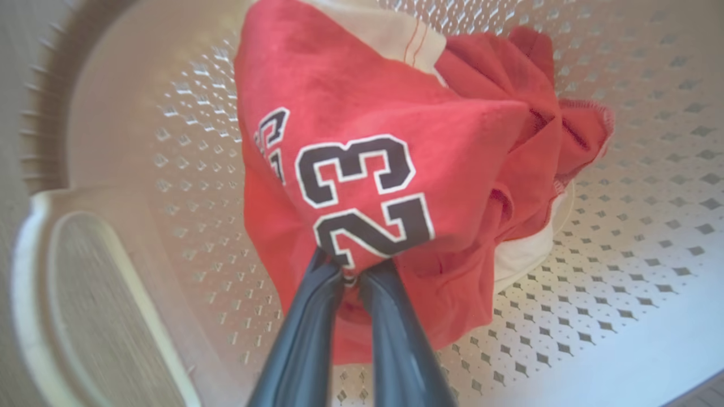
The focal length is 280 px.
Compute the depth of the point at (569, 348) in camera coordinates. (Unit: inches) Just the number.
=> 5.8
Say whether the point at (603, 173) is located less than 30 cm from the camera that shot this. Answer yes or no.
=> Yes
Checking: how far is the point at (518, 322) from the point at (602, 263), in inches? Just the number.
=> 2.5
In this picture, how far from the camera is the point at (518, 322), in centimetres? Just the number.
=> 17.3
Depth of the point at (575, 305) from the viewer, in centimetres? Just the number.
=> 16.3
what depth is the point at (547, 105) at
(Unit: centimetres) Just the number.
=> 14.0
